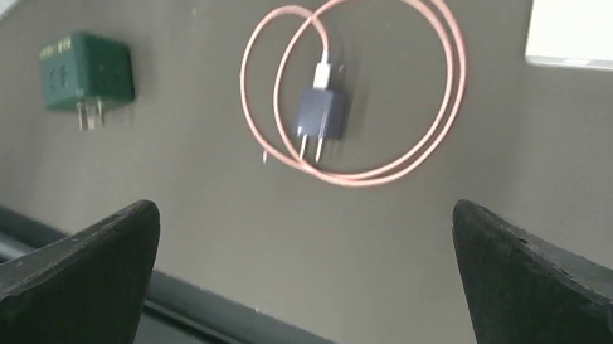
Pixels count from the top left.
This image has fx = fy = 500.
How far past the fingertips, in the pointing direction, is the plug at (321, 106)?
~15.3 cm.
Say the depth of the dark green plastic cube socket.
~40.4 cm.
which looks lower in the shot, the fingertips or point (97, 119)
The fingertips.
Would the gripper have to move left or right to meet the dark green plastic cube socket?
Left.
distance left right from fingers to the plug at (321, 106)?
Right by 0.7 cm.
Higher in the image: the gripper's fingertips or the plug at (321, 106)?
The plug at (321, 106).
